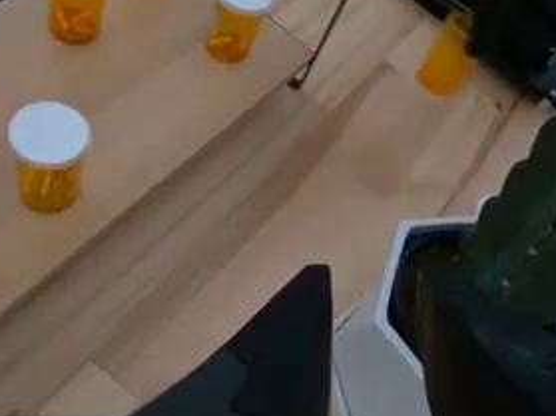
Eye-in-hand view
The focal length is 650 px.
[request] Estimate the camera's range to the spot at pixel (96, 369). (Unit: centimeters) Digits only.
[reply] 43.9
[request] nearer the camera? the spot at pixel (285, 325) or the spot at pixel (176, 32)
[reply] spot at pixel (285, 325)
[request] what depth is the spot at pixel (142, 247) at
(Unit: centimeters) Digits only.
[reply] 49.1
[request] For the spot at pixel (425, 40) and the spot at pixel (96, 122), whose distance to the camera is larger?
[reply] spot at pixel (425, 40)
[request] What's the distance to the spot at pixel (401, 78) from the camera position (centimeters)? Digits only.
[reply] 66.9
